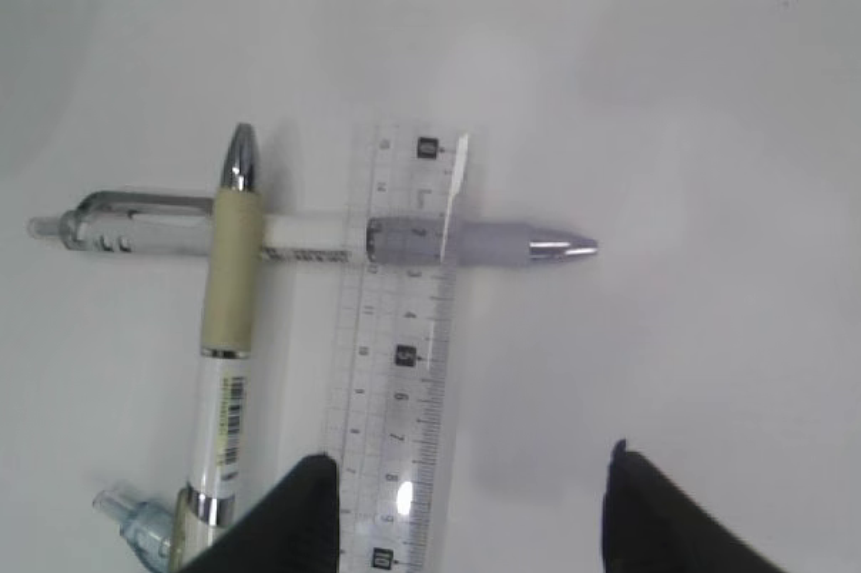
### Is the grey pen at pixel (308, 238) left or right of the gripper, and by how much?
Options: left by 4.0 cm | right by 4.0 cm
left by 4.0 cm

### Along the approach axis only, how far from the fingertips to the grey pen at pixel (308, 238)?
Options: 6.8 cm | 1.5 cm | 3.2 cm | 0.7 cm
6.8 cm

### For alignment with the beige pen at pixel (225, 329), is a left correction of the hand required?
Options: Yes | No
Yes

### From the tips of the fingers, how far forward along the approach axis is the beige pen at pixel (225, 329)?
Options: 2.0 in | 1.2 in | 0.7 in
2.0 in

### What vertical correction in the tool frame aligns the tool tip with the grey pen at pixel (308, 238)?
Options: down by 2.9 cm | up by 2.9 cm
up by 2.9 cm

